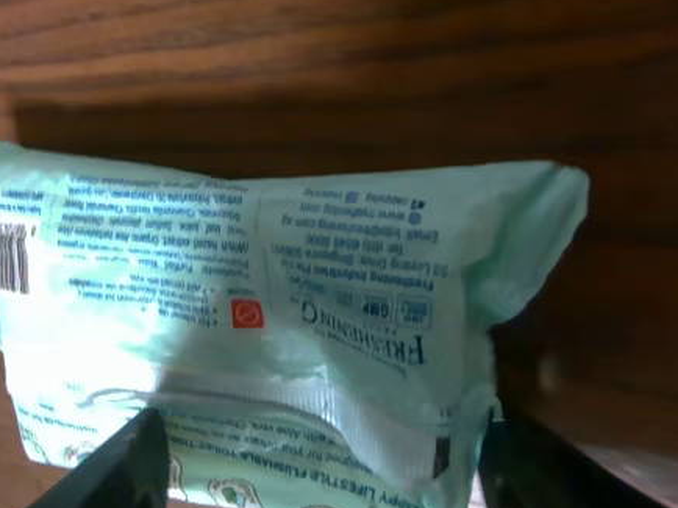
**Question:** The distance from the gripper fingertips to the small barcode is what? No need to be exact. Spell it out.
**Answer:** Seven centimetres

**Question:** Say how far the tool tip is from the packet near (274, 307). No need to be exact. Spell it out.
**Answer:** Three centimetres

